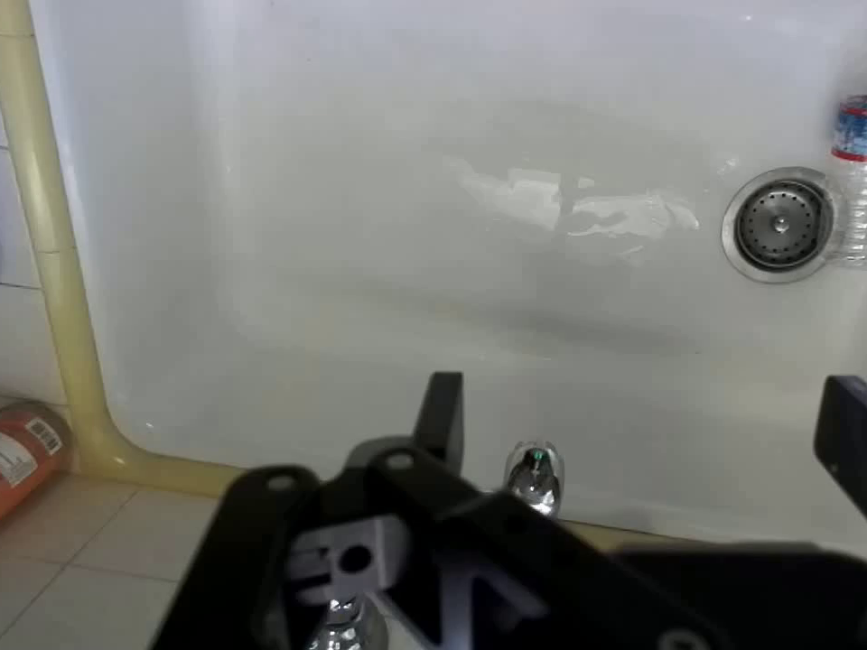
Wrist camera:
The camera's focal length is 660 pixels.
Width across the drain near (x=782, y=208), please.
0.096 metres

